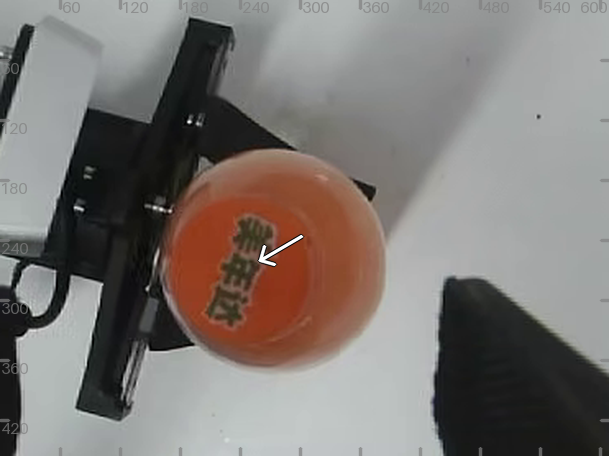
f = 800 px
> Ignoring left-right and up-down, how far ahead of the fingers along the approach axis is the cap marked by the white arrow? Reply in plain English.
The along-axis distance from the fingertips to the cap marked by the white arrow works out to 3.2 centimeters.
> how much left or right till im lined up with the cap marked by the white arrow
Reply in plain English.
The sideways correction needed to align the end effector with the cap marked by the white arrow is 0.6 centimeters to the right.
